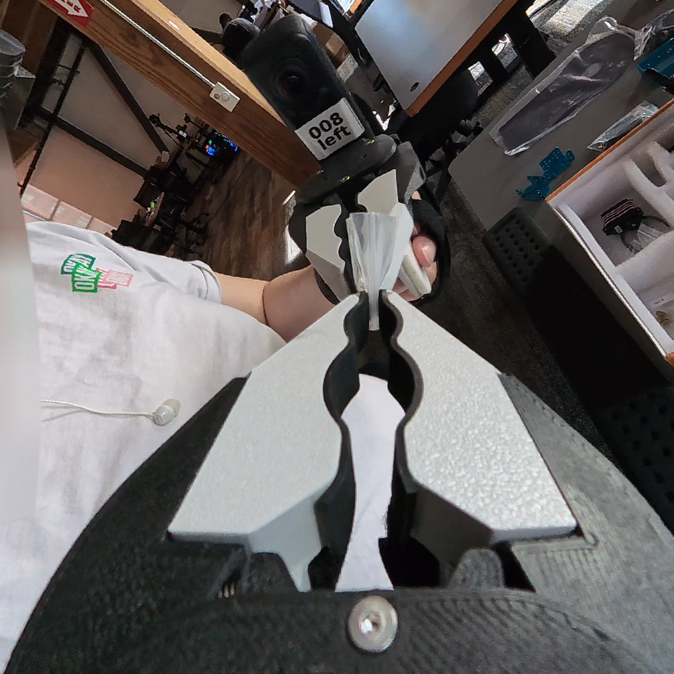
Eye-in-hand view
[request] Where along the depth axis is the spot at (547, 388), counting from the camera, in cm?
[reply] 134.7
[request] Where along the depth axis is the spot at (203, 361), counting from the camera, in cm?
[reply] 35.5
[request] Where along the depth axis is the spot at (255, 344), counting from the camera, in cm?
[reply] 39.1
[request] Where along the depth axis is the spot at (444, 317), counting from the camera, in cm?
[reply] 186.4
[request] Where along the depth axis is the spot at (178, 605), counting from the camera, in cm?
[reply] 5.8
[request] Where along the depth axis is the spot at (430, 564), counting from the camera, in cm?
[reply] 37.4
